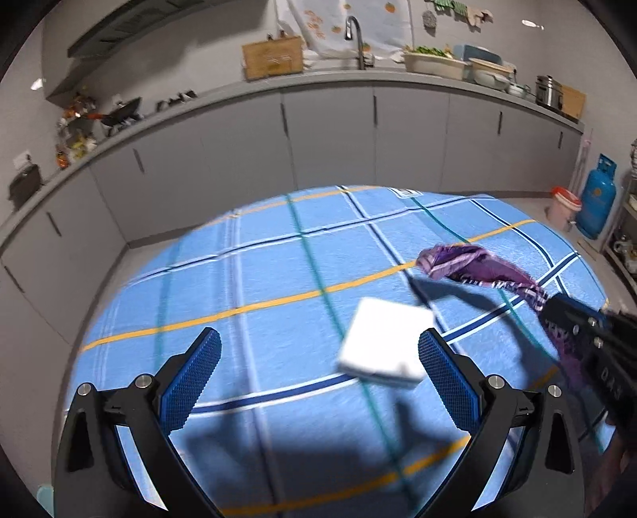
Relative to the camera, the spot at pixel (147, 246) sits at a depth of 137.0 centimetres.
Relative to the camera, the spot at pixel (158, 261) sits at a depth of 25.6 centimetres.
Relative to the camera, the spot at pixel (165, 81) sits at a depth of 109.3 centimetres.
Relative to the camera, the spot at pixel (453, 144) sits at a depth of 111.3 centimetres.
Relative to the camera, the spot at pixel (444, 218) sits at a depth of 26.0 centimetres.
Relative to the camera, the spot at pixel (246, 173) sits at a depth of 115.8 centimetres.
